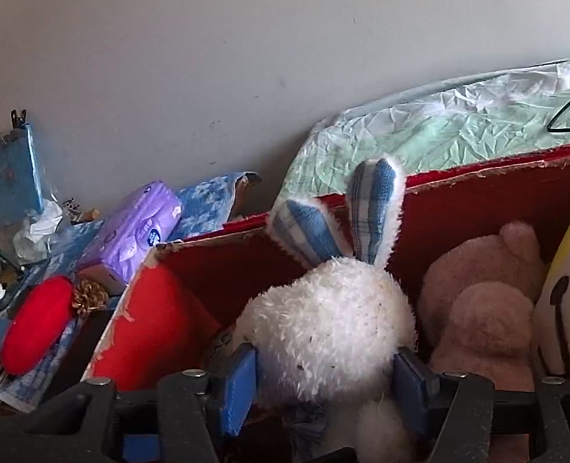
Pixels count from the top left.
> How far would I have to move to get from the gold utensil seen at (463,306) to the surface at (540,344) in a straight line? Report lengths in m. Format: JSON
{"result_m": null}
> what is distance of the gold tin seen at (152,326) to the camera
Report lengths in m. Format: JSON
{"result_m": null}
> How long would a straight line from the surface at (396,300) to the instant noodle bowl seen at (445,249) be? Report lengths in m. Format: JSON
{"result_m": null}
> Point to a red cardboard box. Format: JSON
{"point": [490, 183]}
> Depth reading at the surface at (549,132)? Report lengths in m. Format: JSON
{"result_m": 0.380}
